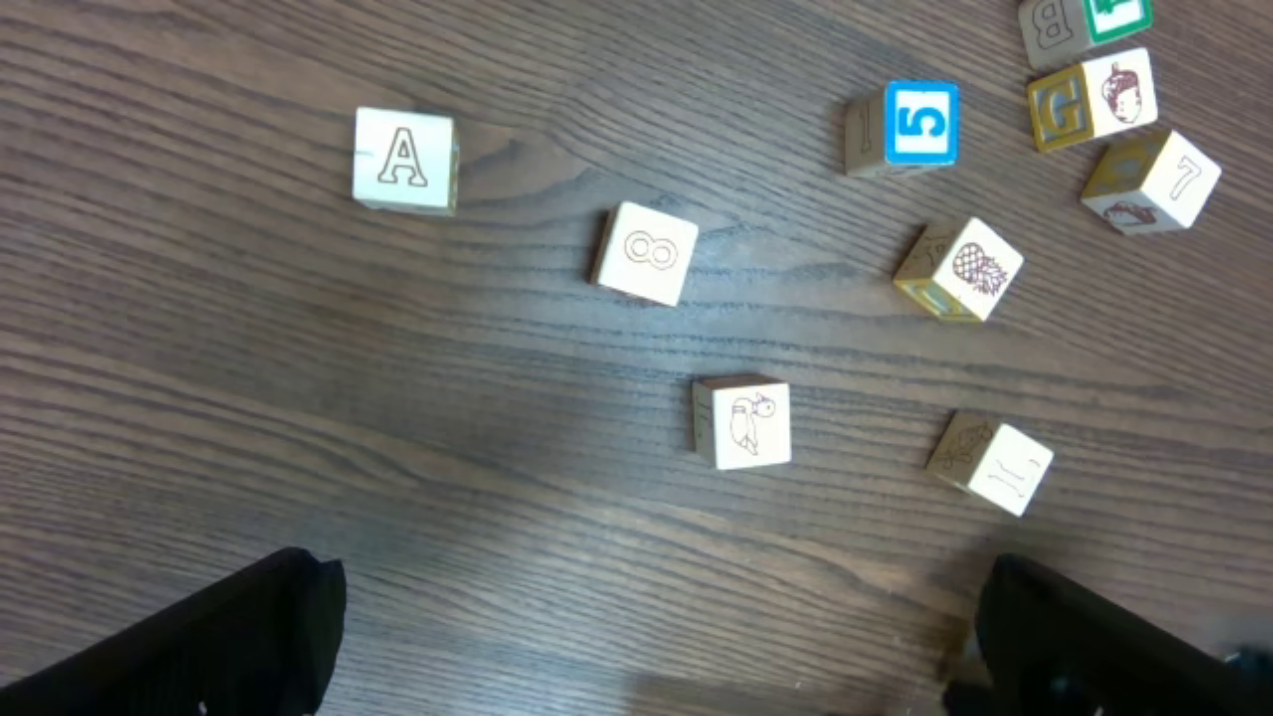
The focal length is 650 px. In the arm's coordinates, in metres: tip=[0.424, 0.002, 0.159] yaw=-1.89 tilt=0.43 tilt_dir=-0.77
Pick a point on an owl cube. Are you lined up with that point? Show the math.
Owl cube: at (961, 267)
Spot straight below the gripper: (555, 414)
Gap right in the picture ≈ 0.155 m
Gap up in the picture ≈ 0.061 m
Picture right, in the arm's axes = (cos(yaw), sin(yaw)) = (cos(-1.89), sin(-1.89)) = (-0.314, -0.949)
Picture up, in the arm's axes = (-sin(yaw), cos(yaw)) = (0.949, -0.314)
Move = gap right * picture right + gap up * picture up = 0.155 * (-0.314, -0.949) + 0.061 * (0.949, -0.314) = (0.009, -0.166) m
New position = tip + move = (0.424, 0.002) + (0.009, -0.166) = (0.433, -0.164) m
Length of the move = sqrt(0.009^2 + (-0.166)^2) = 0.166 m
Lined up (within 0.02 m)? 0.166 >= 0.02, so no
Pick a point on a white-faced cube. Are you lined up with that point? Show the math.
White-faced cube: at (987, 458)
Spot straight below the gripper: (555, 414)
Gap right in the picture ≈ 0.172 m
Gap up in the picture ≈ -0.016 m
Picture right, in the arm's axes = (cos(yaw), sin(yaw)) = (cos(-1.89), sin(-1.89)) = (-0.314, -0.949)
Picture up, in the arm's axes = (-sin(yaw), cos(yaw)) = (0.949, -0.314)
Move = gap right * picture right + gap up * picture up = 0.172 * (-0.314, -0.949) + (-0.016) * (0.949, -0.314) = (-0.069, -0.158) m
New position = tip + move = (0.424, 0.002) + (-0.069, -0.158) = (0.355, -0.156) m
Length of the move = sqrt((-0.069)^2 + (-0.158)^2) = 0.172 m
Lined up (within 0.02 m)? 0.172 >= 0.02, so no
